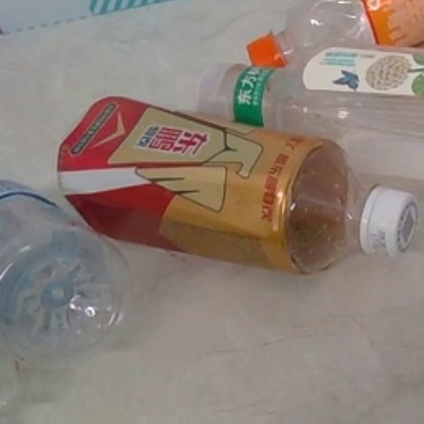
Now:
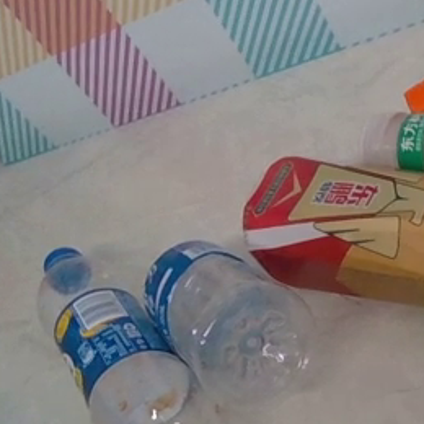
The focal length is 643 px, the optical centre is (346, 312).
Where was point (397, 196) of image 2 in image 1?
[226, 146]
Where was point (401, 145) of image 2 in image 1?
[238, 98]
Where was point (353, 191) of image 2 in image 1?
[180, 138]
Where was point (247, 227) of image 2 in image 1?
[61, 168]
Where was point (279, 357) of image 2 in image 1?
[89, 311]
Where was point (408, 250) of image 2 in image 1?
[233, 203]
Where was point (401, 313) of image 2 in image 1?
[228, 273]
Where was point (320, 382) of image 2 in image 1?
[137, 341]
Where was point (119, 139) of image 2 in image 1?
out of view
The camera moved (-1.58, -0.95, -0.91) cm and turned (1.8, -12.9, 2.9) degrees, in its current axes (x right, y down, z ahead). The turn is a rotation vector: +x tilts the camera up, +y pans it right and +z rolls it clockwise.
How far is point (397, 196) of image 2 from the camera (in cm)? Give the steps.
Match in image 1: (226, 146)
Lens distortion: small
With the camera's turn undone = (226, 146) rotated by (-1.8, 12.9, -2.9) degrees = (365, 173)
Disparity in x = 365 - 397 = -32 px
Pixels from centre = 365 - 346 = 19 px
Depth = (focal length * move right - pixels from centre * move ahead) / disparity = (643 * (-1.58) - 19 * (-0.91)) / (-32) = (-1015.94 - (-17.29)) / (-32) = -998.65 / (-32) = 31.2 cm
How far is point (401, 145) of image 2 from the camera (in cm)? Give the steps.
Match in image 1: (238, 98)
Lens distortion: small
With the camera's turn undone = (238, 98) rotated by (-1.8, 12.9, -2.9) degrees = (374, 125)
Disparity in x = 374 - 401 = -27 px
Pixels from centre = 374 - 346 = 28 px
Depth = (focal length * move right - pixels from centre * move ahead) / disparity = (643 * (-1.58) - 28 * (-0.91)) / (-27) = (-1015.94 - (-25.48)) / (-27) = -990.46 / (-27) = 36.7 cm
